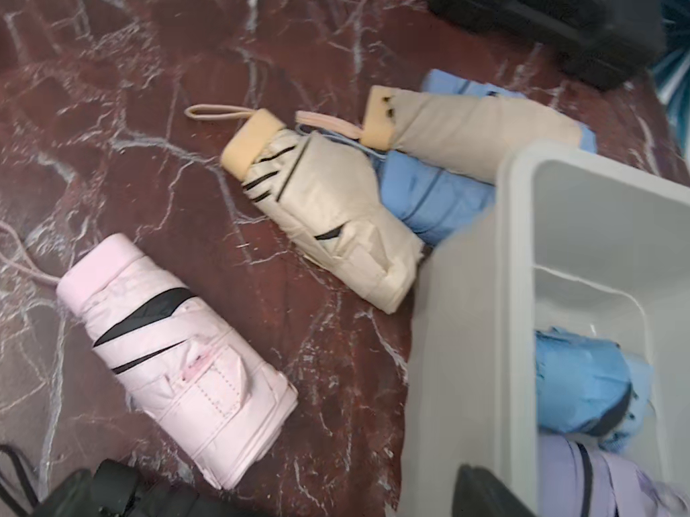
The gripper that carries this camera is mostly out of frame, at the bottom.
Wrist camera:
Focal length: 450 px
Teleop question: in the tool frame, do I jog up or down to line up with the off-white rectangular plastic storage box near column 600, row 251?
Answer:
down
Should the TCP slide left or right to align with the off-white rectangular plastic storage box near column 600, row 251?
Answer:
right
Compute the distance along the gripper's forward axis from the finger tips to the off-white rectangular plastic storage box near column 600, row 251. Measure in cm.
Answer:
21.0 centimetres
